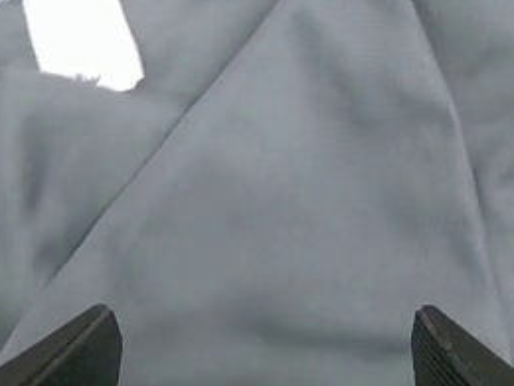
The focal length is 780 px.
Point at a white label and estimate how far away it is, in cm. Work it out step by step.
Location: (76, 18)
Edge pixels: (36, 54), (128, 23)
Apparent span = sqrt((128 - 36)^2 + (54 - 23)^2) = 97 px
Actual span: about 2.6 cm
Distance = focal length * actual span / apparent span = 780 * 2.6 / 97 = 20.9 cm
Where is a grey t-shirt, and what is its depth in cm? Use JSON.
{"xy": [374, 125], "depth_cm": 21.6}
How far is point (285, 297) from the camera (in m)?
0.218
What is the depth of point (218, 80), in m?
0.211
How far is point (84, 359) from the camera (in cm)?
12.3
